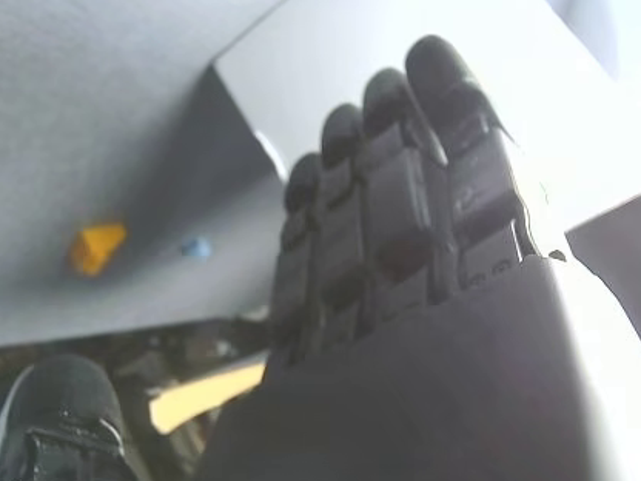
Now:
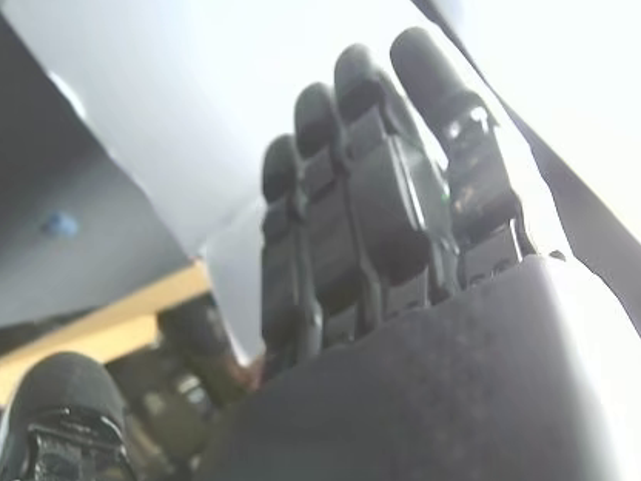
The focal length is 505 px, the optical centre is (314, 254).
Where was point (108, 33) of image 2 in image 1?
[318, 100]
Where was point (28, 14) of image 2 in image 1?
[242, 74]
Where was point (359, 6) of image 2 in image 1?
[582, 103]
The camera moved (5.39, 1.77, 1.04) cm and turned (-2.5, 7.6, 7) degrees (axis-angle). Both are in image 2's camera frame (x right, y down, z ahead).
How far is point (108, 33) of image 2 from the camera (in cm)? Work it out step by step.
Match in image 1: (318, 100)
Lens distortion: small
Without the rotation = (318, 100) rotated by (2.5, -7.6, -7) degrees = (230, 79)
Parallax in x = 230 - 108 = 122 px
Pixels from centre = 230 - 314 = -84 px
Depth = (focal length * move right - pixels from centre * move ahead) / parallax = (505 * 5.39 - (-84) * 1.04) / 122 = (2721.95 - (-87.36)) / 122 = 2809.31 / 122 = 23.0 cm
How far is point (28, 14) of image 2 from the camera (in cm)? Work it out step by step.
Match in image 1: (242, 74)
Lens distortion: small
Without the rotation = (242, 74) rotated by (2.5, -7.6, -7) degrees = (146, 58)
Parallax in x = 146 - 28 = 118 px
Pixels from centre = 146 - 314 = -168 px
Depth = (focal length * move right - pixels from centre * move ahead) / parallax = (505 * 5.39 - (-168) * 1.04) / 118 = (2721.95 - (-174.72)) / 118 = 2896.67 / 118 = 24.5 cm
